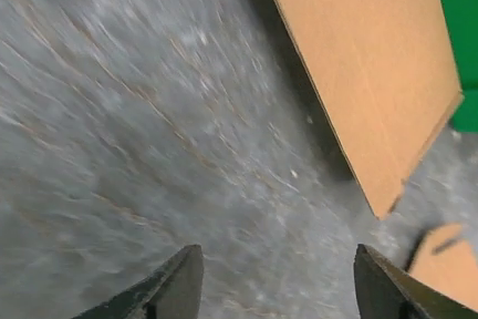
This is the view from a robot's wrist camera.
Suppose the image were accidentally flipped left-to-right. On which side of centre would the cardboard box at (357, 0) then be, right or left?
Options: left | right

left

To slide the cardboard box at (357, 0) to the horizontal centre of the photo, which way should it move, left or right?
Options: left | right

left

